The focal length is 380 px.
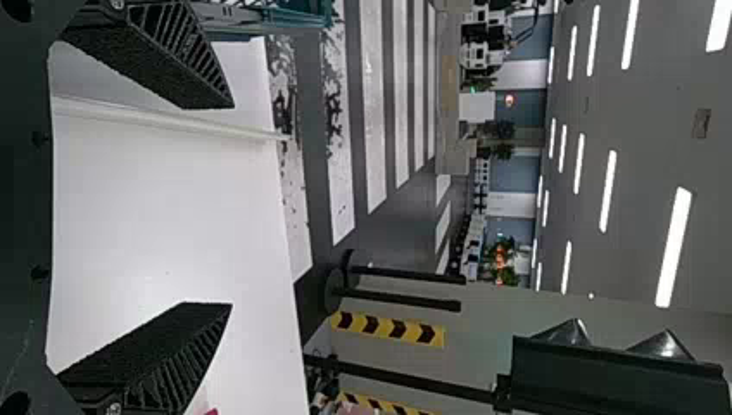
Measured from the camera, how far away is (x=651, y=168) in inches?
161.77

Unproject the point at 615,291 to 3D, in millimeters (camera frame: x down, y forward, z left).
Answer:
(1154, 5000, -3356)

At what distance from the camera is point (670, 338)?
1.564 meters

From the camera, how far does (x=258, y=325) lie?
550 millimetres

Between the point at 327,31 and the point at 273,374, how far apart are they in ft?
7.297

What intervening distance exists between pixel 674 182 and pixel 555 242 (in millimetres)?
6445

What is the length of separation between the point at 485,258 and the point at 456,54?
18.731ft

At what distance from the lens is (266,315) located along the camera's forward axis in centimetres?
57.1

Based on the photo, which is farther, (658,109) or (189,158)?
(658,109)

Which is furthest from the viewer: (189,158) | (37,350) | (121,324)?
(189,158)

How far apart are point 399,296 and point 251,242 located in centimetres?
199.9

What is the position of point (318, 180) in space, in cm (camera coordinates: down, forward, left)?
(-15.7, 235.2, 29.8)

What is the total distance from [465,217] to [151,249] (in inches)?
533.21

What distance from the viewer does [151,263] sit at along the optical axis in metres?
0.374

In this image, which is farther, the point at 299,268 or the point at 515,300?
the point at 515,300

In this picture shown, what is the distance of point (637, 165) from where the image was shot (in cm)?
453.8

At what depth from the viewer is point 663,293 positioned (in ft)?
11.683

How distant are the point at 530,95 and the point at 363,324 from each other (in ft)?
41.637

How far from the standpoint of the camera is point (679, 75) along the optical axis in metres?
3.617

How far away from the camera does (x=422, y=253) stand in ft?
19.209

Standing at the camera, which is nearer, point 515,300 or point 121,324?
point 121,324

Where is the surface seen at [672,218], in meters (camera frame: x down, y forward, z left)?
(0.123, 3.484, -2.877)

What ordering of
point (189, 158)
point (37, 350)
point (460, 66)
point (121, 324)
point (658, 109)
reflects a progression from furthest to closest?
point (460, 66) → point (658, 109) → point (189, 158) → point (121, 324) → point (37, 350)
